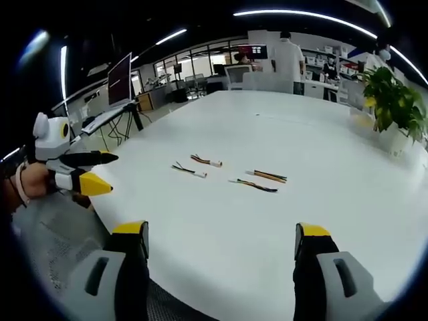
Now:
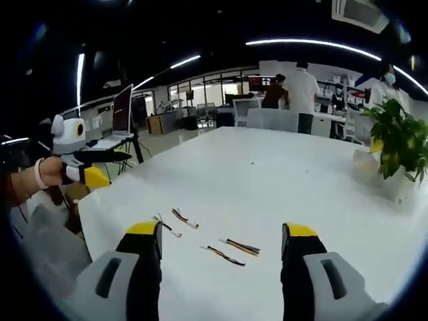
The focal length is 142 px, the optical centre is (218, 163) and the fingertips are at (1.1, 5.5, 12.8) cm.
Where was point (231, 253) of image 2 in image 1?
[262, 183]
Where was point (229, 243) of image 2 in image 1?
[257, 174]
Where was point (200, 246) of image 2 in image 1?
[228, 180]
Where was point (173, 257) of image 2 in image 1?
[201, 196]
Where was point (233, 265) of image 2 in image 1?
[265, 193]
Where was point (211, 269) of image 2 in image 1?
[246, 199]
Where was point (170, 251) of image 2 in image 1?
[198, 191]
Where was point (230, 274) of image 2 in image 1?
[263, 201]
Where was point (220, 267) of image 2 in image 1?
[252, 195]
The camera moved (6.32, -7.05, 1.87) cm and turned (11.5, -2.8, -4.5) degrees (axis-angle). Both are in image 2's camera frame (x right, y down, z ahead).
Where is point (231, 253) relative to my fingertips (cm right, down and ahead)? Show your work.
Match in image 1: (262, 183)
Lens distortion: large, but it has little effect on this depth
Corrected for the turn = (262, 183) rotated by (-11.5, 2.8, 4.5) degrees = (269, 218)
Parallax in x = 269 - 231 = 38 px
Pixels from centre = 269 - 218 = 51 px
Depth = (focal length × move right - pixels from centre × move ahead) / parallax = (142 × 6.32 - 51 × 1.87) / 38 = (897.44 - 95.37) / 38 = 802.07 / 38 = 21.1 cm
Right of the camera ≈ 2.3 cm
Down from the camera ≈ 15.9 cm
From the fingertips = (right, down, depth) - fingertips = (2.3, 15.9, 21.1) - (1.1, 5.5, 12.8) = (1.2, 10.4, 8.3) cm
Would closing now pinch that exact spot? no
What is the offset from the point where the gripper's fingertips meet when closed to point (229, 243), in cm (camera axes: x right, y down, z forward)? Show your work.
Match in image 1: (257, 174)
Lens distortion: too large to triangulate
Depth ≈ 23.8 cm
Right of the camera ≈ 2.1 cm
Down from the camera ≈ 15.3 cm
From the fingertips = (right, down, depth) - fingertips = (2.1, 15.3, 23.8) - (1.1, 5.5, 12.8) = (1.0, 9.8, 11.0) cm
Would closing now pinch that exact spot? no
